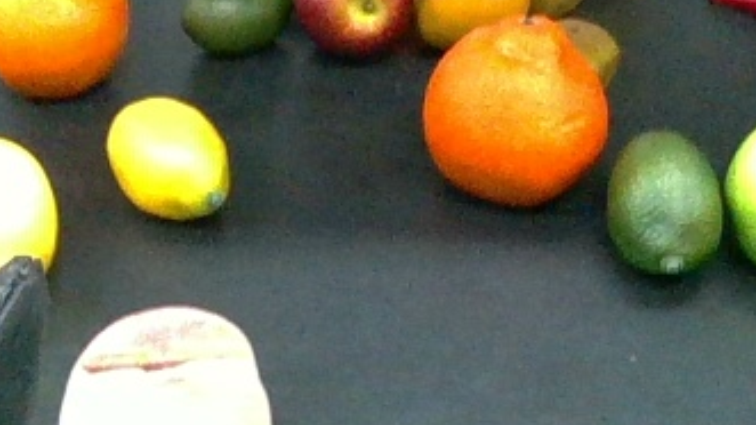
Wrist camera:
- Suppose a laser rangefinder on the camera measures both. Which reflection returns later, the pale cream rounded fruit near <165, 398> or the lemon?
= the lemon
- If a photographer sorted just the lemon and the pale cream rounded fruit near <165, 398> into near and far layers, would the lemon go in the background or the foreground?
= the background
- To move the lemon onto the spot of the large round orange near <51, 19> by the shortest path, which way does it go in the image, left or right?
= left
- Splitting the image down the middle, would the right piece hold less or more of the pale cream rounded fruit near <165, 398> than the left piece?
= less
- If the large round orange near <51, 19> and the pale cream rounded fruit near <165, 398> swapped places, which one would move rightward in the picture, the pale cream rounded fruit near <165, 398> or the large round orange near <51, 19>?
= the large round orange
